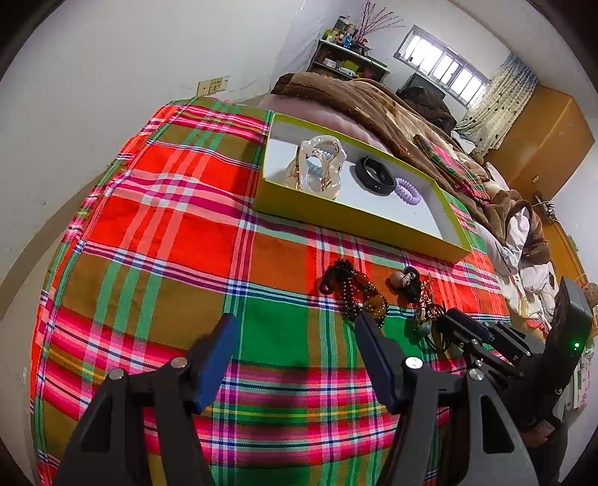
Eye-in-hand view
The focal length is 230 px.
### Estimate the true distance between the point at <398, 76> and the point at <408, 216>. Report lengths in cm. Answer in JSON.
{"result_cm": 254.9}

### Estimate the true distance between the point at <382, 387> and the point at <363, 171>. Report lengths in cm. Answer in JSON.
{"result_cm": 25.6}

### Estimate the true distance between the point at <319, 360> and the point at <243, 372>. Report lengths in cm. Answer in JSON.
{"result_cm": 5.0}

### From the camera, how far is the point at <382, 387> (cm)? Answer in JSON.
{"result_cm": 7.2}

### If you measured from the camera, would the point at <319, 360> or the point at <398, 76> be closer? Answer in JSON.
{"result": "point at <319, 360>"}

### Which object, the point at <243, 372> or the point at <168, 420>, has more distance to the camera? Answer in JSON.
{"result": "point at <243, 372>"}

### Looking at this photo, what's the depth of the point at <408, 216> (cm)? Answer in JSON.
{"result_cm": 27.3}

